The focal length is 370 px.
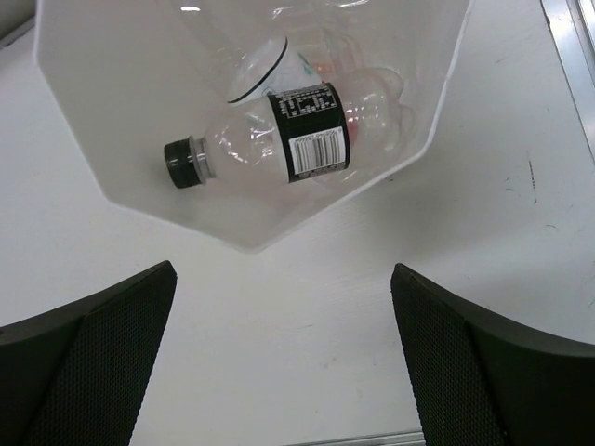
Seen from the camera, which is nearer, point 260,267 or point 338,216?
point 338,216

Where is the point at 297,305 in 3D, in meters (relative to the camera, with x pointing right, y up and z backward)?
(-0.001, -0.099, -0.473)

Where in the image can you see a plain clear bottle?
[246, 57]

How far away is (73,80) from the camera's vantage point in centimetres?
20.3

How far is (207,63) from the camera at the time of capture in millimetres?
267

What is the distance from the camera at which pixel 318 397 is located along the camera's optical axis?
47.9cm

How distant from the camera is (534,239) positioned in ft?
1.252

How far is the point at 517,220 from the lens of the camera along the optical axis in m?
0.384

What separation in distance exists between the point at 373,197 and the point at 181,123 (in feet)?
0.789

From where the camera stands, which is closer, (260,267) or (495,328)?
(495,328)

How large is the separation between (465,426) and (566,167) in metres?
0.382

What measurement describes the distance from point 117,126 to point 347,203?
0.277m

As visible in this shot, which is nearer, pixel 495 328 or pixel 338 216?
pixel 495 328

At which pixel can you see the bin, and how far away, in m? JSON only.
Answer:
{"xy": [93, 102], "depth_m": 0.212}

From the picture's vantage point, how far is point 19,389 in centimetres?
6.8

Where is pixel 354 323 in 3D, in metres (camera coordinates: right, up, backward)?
(0.071, -0.118, -0.452)

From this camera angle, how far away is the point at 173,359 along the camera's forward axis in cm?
54.4

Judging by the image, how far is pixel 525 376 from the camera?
0.061 metres

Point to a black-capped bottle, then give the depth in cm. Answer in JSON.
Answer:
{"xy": [278, 139], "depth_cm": 21.0}

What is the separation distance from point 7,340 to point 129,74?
0.202 meters
